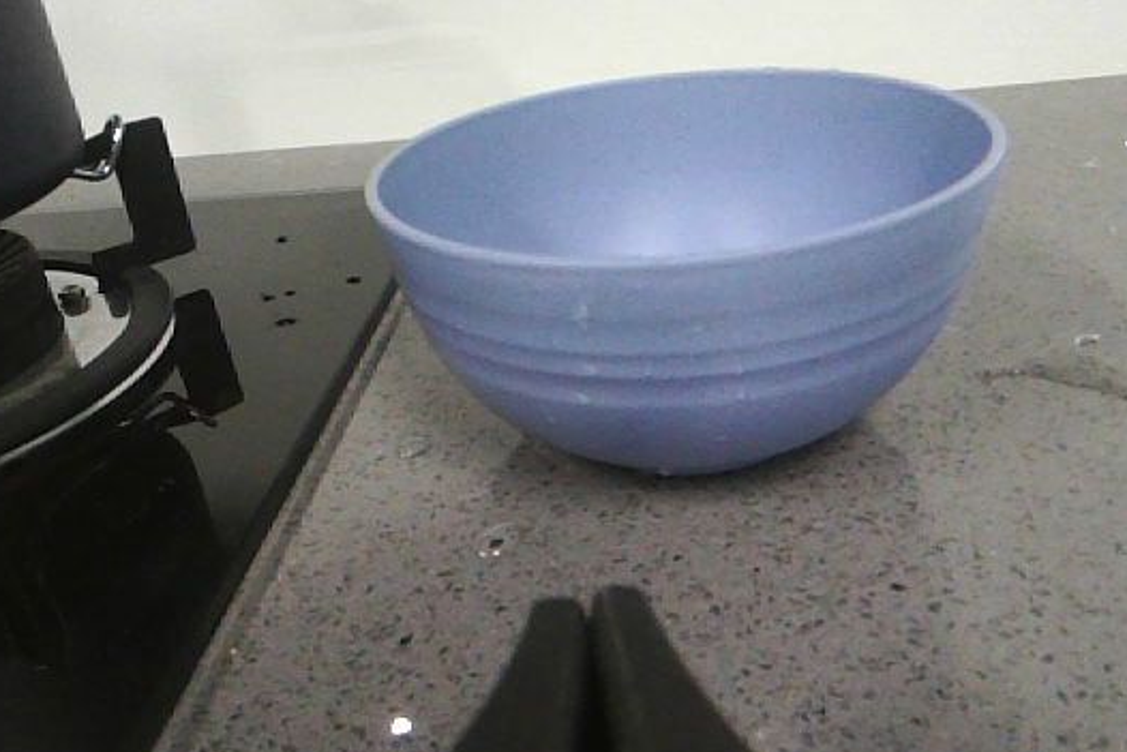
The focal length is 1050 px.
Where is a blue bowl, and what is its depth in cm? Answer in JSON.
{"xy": [682, 266], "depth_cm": 19.0}
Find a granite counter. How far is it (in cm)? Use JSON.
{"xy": [1018, 579], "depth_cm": 21.7}
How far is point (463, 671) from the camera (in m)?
0.208
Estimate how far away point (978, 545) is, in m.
0.227
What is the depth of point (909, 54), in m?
0.553
